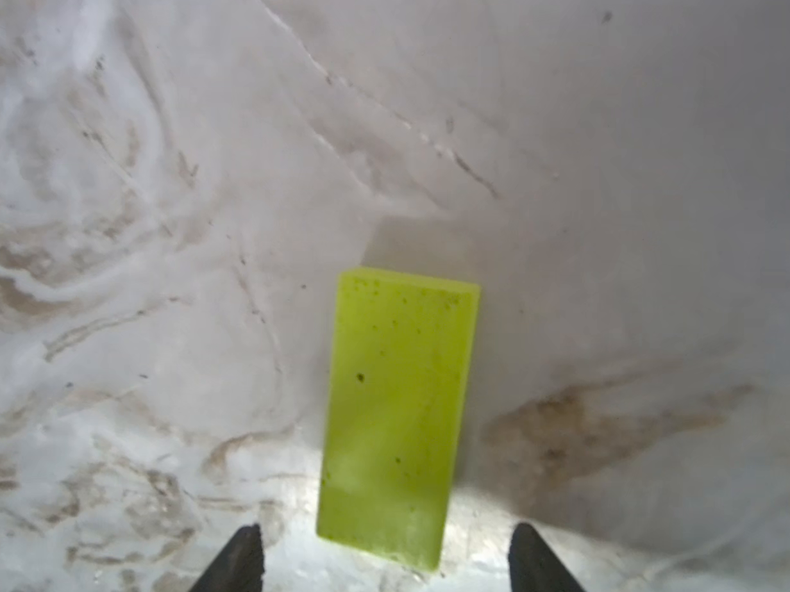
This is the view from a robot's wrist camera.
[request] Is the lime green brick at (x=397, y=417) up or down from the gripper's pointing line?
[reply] up
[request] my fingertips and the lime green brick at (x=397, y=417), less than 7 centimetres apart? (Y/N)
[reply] Y
